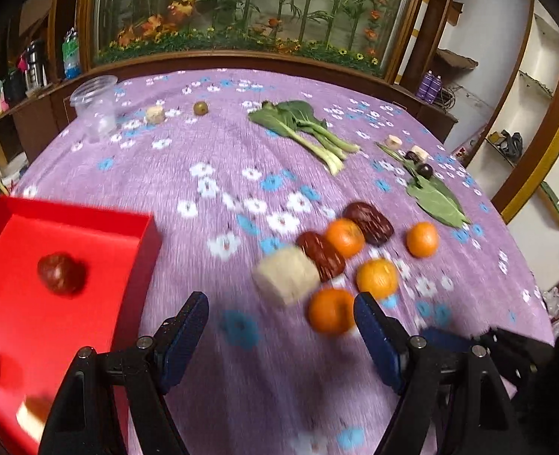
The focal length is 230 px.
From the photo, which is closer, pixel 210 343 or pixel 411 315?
pixel 210 343

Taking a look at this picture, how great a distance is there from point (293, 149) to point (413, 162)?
214 millimetres

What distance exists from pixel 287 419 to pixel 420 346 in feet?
0.30

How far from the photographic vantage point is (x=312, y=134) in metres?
0.32

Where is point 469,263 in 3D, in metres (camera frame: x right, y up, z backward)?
(0.239, -0.044, -0.214)

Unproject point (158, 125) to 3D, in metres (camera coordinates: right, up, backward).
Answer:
(-0.180, 0.152, -0.283)

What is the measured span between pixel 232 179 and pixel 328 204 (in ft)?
0.33

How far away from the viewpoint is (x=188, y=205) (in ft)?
0.64

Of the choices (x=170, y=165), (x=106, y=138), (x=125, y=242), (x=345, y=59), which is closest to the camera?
(x=125, y=242)

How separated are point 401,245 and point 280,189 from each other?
0.14m

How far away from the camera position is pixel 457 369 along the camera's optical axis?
0.171ft

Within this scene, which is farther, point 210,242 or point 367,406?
point 210,242

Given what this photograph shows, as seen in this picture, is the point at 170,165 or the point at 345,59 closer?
the point at 170,165

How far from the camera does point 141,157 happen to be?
0.23 meters

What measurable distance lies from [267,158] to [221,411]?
9.43 inches

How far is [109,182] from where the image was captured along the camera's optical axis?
19.7cm

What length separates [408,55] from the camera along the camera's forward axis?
105.4cm

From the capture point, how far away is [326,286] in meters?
0.17

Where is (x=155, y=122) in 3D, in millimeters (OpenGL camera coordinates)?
(-185, 158, -281)

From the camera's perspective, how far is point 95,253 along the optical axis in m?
0.14

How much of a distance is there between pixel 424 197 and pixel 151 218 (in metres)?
0.32

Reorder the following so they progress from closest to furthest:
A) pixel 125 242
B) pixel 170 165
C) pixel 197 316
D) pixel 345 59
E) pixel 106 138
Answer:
pixel 197 316 → pixel 125 242 → pixel 170 165 → pixel 106 138 → pixel 345 59

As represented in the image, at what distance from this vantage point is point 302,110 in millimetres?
329
